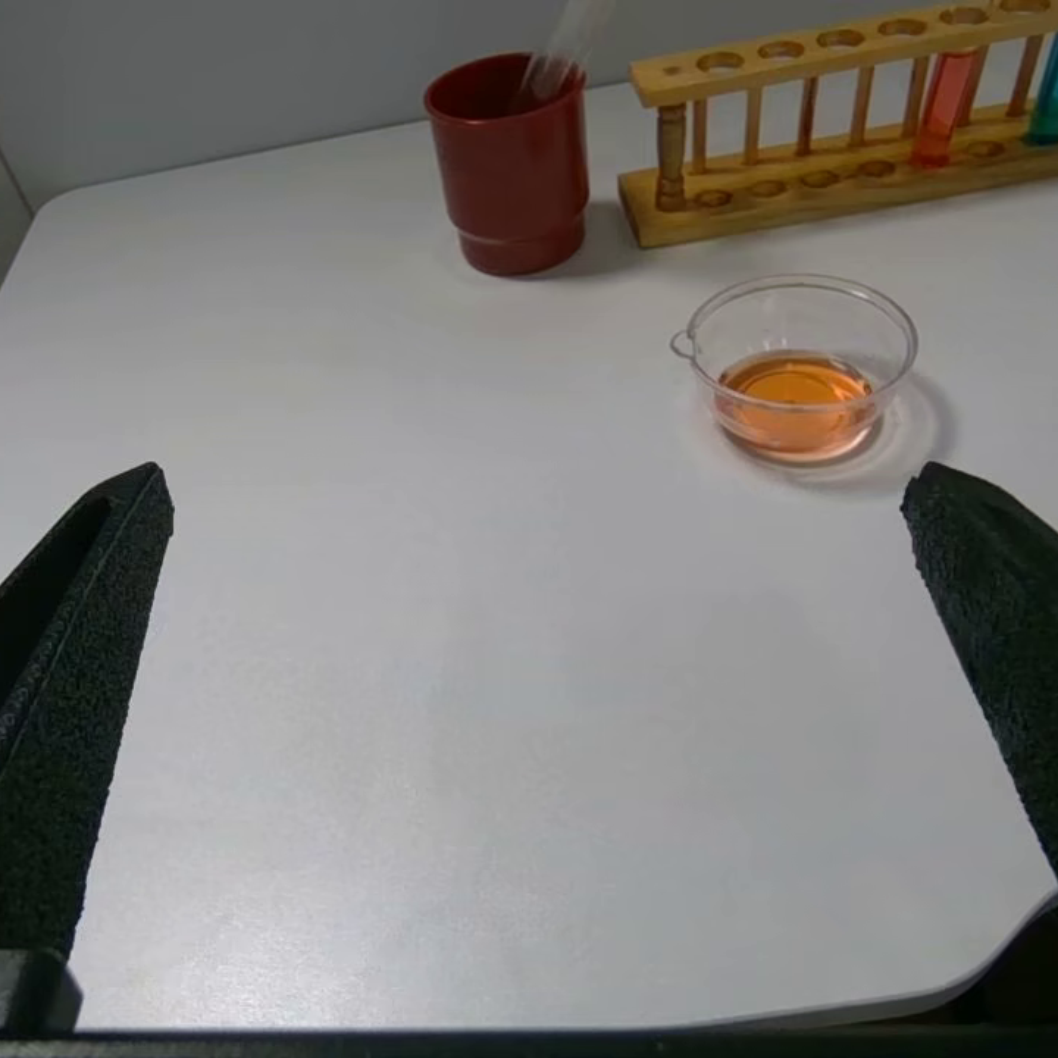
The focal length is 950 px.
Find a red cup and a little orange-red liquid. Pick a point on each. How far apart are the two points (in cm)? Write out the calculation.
Red cup: pixel (510, 156), depth ≈ 45.9 cm
Little orange-red liquid: pixel (798, 435), depth ≈ 37.4 cm
Offset in the image plane ≈ 18.0 cm
Depth offset = 45.9 − 37.4 = 8.5 cm
Straight-line distance = √(offset in the image plane² + depth offset²) = √(18.0² + 8.5²) = 19.9 cm
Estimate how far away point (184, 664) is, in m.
0.361
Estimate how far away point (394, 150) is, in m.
0.644
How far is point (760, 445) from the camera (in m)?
0.386
